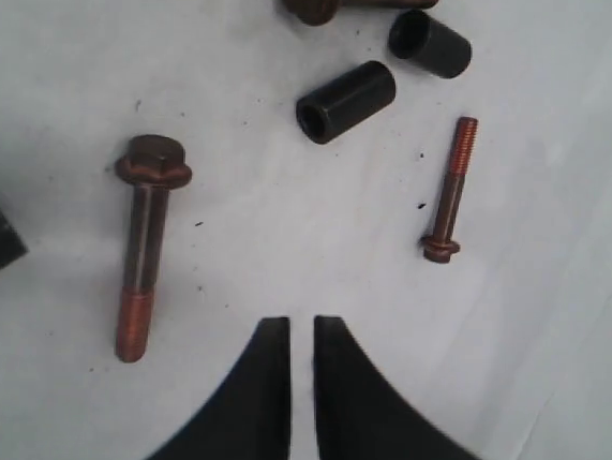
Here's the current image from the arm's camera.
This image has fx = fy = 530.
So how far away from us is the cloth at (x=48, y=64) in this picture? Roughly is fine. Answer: ~12 cm
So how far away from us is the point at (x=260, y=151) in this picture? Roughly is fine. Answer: ~18 cm
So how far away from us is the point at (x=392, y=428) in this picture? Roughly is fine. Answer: ~7 cm
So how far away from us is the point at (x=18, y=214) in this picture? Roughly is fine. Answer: ~13 cm
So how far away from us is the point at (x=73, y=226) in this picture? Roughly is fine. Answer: ~15 cm
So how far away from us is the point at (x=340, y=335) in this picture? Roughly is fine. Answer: ~11 cm
